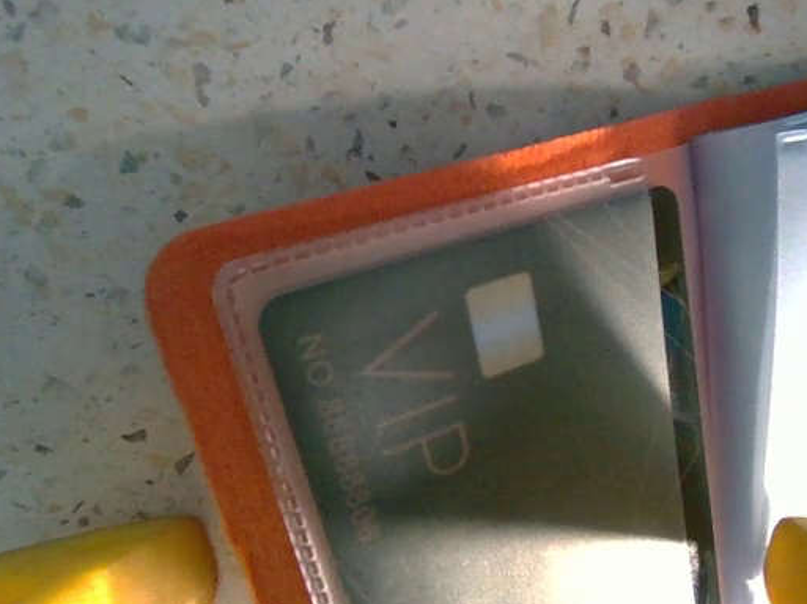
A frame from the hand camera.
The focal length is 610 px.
<question>how much do we translate the arm in the plane normal to the approach direction to target the dark card marked VIP located at 490,419</question>
<answer>right 1 millimetre, up 28 millimetres</answer>
<question>How far do the fingertips need to slide left or right to match up with the card holder located at 205,419?</question>
<answer>left 30 millimetres</answer>
<question>In the robot's wrist image, does the tool tip move up or down to aim at the card holder located at 205,419?</question>
<answer>up</answer>
